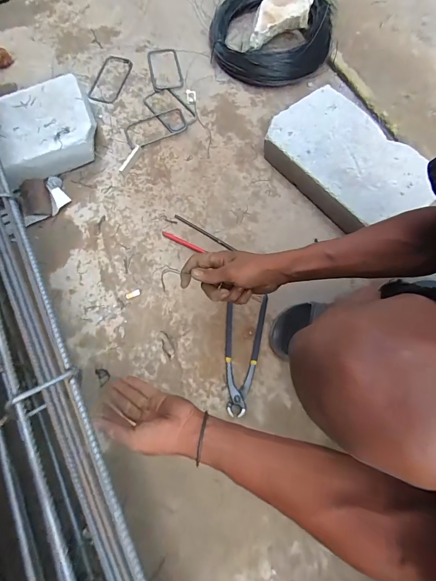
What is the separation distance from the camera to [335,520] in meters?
0.32

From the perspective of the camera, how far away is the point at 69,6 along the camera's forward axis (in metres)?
0.78

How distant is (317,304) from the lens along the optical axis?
0.58 metres

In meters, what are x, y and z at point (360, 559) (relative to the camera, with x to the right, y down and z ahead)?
(0.122, 0.224, 0.304)

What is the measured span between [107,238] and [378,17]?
881 millimetres

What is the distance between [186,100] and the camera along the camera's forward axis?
0.70 metres

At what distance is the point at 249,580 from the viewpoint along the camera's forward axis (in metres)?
0.54

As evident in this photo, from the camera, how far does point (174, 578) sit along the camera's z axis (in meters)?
0.54

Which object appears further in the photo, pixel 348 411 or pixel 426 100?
pixel 426 100

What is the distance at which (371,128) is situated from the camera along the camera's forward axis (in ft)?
1.96

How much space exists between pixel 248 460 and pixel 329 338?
236 mm

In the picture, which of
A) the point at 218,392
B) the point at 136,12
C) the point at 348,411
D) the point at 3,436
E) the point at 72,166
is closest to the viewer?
the point at 348,411

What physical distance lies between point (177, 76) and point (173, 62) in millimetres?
42

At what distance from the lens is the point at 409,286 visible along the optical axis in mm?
258

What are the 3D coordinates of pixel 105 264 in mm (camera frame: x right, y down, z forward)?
(-227, -59, 637)

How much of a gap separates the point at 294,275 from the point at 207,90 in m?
0.54

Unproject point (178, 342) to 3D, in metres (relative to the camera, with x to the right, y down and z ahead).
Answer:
(-0.072, 0.090, 0.606)

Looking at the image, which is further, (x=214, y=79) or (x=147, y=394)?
(x=214, y=79)

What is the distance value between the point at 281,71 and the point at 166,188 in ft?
1.26

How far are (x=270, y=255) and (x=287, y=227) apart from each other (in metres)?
0.22

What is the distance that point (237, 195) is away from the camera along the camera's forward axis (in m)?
0.66

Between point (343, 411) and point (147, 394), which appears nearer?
point (343, 411)

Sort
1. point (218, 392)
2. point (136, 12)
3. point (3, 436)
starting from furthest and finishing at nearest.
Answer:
point (136, 12) → point (218, 392) → point (3, 436)
